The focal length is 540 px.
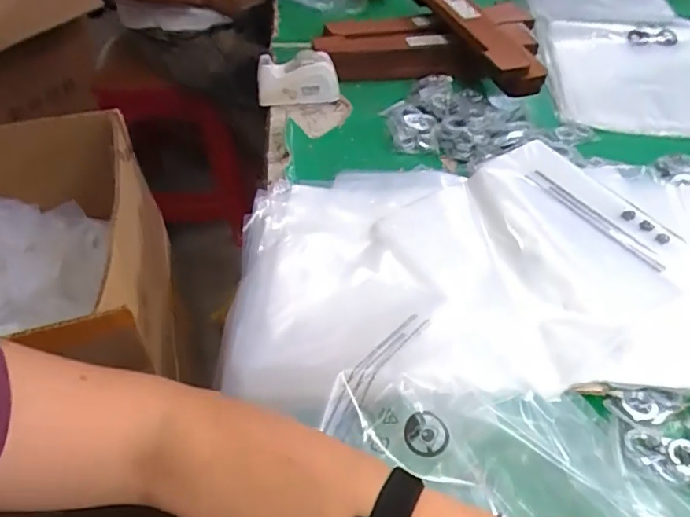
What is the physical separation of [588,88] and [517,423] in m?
0.643

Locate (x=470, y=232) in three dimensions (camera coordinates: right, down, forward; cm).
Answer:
(13.2, -2.8, 57.0)

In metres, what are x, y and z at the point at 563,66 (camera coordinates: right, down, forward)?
(0.364, -0.320, 0.900)

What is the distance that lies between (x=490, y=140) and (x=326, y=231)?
27.8 cm

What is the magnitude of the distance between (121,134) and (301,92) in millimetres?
258

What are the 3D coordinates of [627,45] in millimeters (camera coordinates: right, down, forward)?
(505, -381, 966)

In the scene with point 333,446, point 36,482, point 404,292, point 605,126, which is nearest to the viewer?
point 36,482

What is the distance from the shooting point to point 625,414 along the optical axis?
0.443 metres

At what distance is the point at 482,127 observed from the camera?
2.394 feet

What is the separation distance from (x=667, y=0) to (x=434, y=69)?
2.426ft

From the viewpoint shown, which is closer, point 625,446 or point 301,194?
point 625,446

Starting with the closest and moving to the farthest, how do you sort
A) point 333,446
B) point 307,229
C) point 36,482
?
point 36,482 < point 333,446 < point 307,229

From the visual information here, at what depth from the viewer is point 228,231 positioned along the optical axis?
145.1cm

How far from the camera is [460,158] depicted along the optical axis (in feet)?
2.337

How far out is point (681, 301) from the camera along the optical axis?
0.510 metres

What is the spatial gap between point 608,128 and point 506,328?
1.493 feet

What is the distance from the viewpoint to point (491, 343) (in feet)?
1.527

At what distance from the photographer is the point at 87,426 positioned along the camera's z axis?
0.961ft

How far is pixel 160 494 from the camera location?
31.7cm

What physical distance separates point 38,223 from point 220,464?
0.609 m

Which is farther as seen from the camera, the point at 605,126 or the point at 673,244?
the point at 605,126

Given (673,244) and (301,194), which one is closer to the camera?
(673,244)

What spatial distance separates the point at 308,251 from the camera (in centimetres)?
56.7
